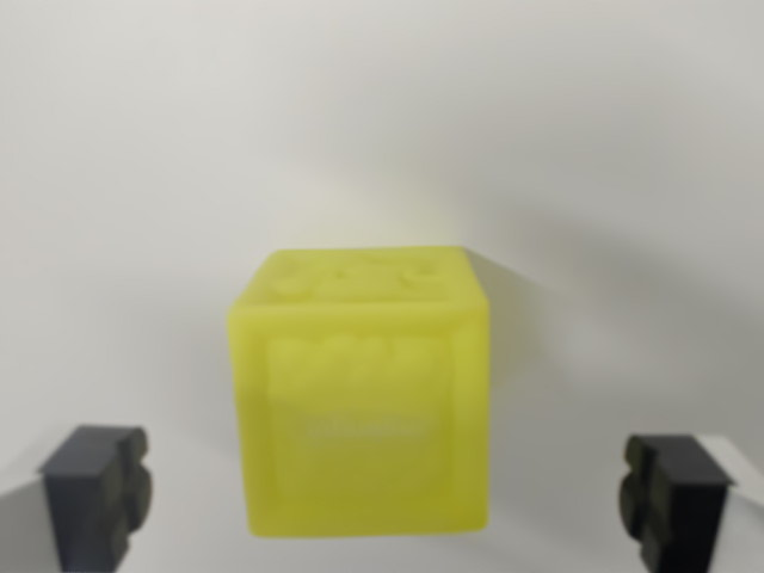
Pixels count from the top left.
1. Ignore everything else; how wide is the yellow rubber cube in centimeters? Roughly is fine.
5 cm
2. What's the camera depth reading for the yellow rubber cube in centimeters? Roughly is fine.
13 cm
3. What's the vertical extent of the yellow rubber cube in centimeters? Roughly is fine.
5 cm
